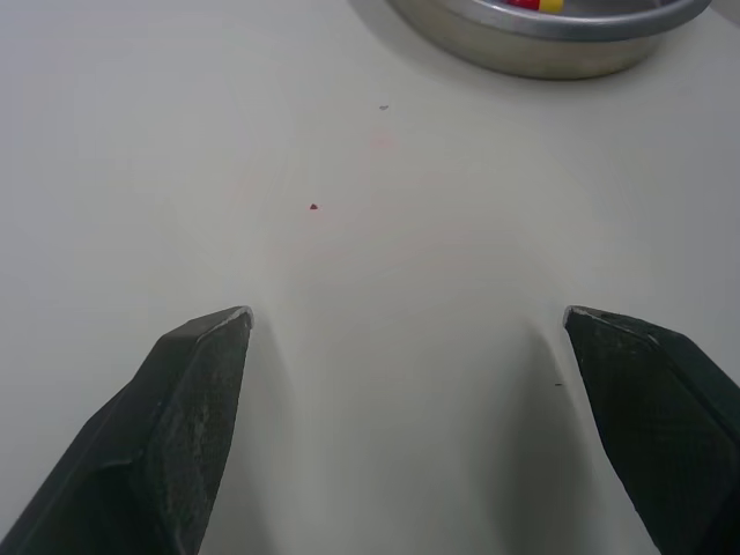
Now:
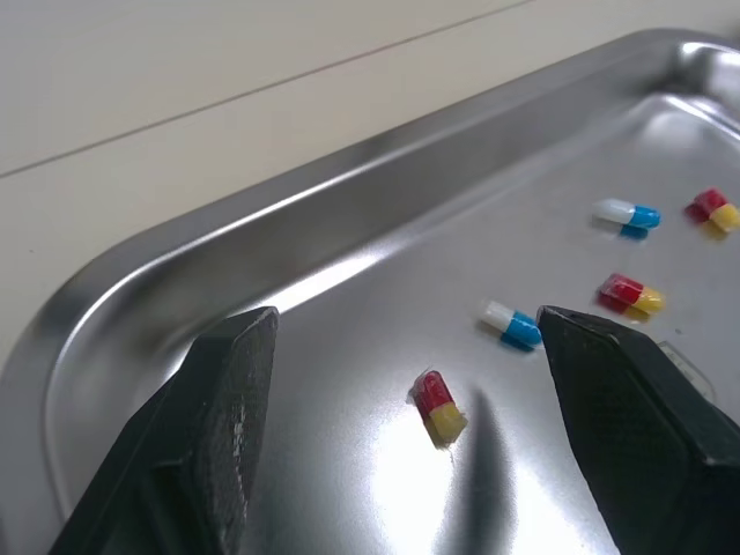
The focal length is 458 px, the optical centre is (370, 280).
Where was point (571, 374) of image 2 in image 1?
on the gripper
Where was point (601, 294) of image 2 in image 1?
out of view
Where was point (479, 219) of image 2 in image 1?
out of view
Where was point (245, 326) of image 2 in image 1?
on the gripper
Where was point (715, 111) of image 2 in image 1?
out of view
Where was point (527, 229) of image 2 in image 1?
out of view
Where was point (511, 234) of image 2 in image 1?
out of view
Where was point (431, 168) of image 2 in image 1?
out of view
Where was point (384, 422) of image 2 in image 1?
out of view
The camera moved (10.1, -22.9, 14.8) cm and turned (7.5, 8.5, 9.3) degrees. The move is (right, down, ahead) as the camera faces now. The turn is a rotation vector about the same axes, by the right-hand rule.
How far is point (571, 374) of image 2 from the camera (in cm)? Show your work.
In image 1: it moves with the camera, so can't triangulate
Depth ≈ 8.9 cm
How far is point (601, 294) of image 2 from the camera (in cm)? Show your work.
In image 1: out of view, so can't triangulate
Depth ≈ 14.6 cm
